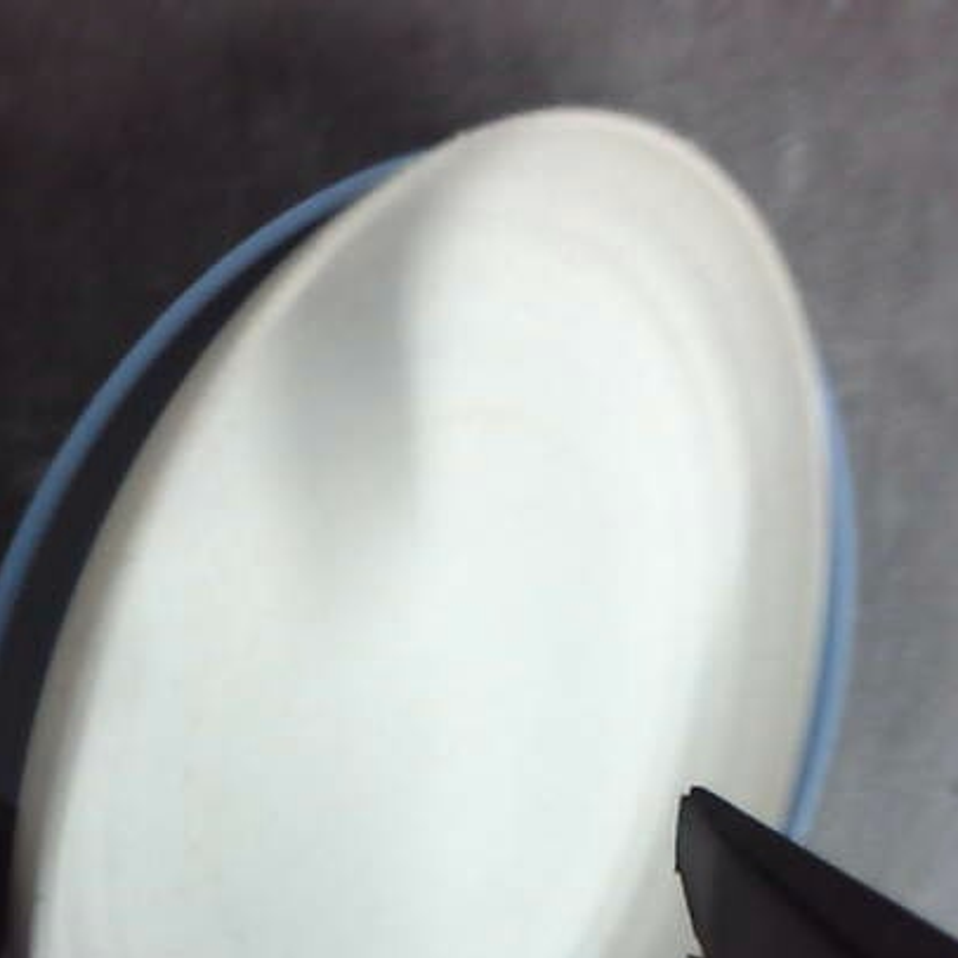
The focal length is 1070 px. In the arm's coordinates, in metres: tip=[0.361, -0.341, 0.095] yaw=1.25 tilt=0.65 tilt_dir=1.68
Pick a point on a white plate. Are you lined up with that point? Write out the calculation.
White plate: pixel (454, 661)
Spot straight below the gripper: (202, 748)
Error right in the image ≈ 0.057 m
Error up in the image ≈ 0.004 m
Image right, in the arm's axes = (cos(yaw), sin(yaw)) = (cos(1.25), sin(1.25)) = (0.315, 0.949)
Image up, in the arm's axes = (-sin(yaw), cos(yaw)) = (-0.949, 0.315)
Move = error right × image right + error up × image up = 0.057 × (0.315, 0.949) + 0.004 × (-0.949, 0.315) = (0.014, 0.055) m
Goal = tip + move = (0.361, -0.341) + (0.014, 0.055) = (0.375, -0.286) m
Length of the move = √(0.014² + 0.055²) = 0.057 m
Lined up (within 0.02 m)? 0.057 ≥ 0.02, so no
